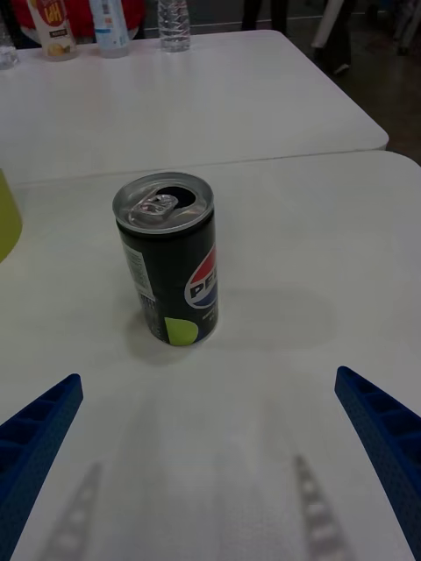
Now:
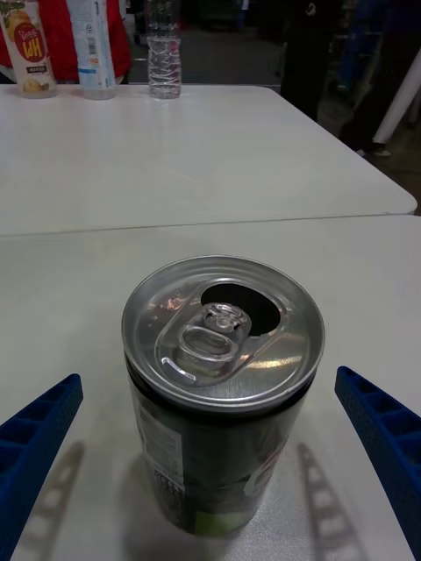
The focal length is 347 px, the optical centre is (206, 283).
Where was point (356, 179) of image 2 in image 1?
[338, 120]
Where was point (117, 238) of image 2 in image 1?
[130, 180]
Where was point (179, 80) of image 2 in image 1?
[188, 31]
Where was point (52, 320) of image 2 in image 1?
[85, 236]
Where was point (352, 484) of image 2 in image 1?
[273, 324]
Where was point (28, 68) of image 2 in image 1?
[51, 33]
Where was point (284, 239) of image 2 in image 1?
[261, 175]
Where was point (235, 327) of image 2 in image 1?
[170, 205]
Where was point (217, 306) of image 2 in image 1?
[162, 195]
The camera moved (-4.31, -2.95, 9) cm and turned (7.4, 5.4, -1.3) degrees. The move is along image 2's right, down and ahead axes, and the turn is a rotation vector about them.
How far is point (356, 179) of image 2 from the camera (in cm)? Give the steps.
Match in image 1: (338, 120)
Lens distortion: small
With the camera's turn undone = (338, 120) rotated by (-7.4, -5.4, 1.3) degrees = (299, 178)
Parallax in x = 299 - 356 = -57 px
Pixels from centre = 299 - 206 = 93 px
Depth = (focal length · move right - pixels from centre · move ahead) / parallax = (347 · (-4.31) - 93 · 9) / (-57) = (-1495.57 - 837) / (-57) = -2332.57 / (-57) = 40.9 cm
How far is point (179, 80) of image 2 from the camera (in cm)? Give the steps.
Match in image 1: (188, 31)
Lens distortion: too large to triangulate
Depth by eye ≈ 65.9 cm
